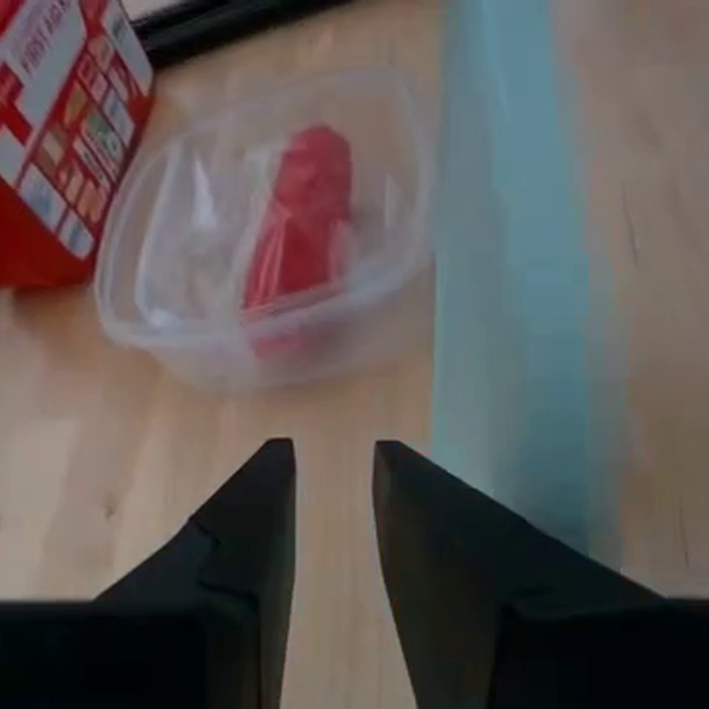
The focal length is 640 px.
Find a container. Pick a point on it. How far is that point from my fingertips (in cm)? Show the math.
Where the fingertips would meet: pixel (337, 472), depth ≈ 11.0 cm
Container: pixel (266, 253), depth ≈ 29.1 cm
Ahead = object depth − fingertip depth = 29.1 − 11.0 = 18.1 cm
Right of the fingertips ≈ -1.5 cm
Down from the fingertips ≈ -6.8 cm
Straight-line distance = √(ahead² + right² + down²) = √(18.1² + (-1.5)² + (-6.8)²) = 19.4 cm
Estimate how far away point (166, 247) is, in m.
0.32
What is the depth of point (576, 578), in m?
0.06
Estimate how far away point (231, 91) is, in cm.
48.7
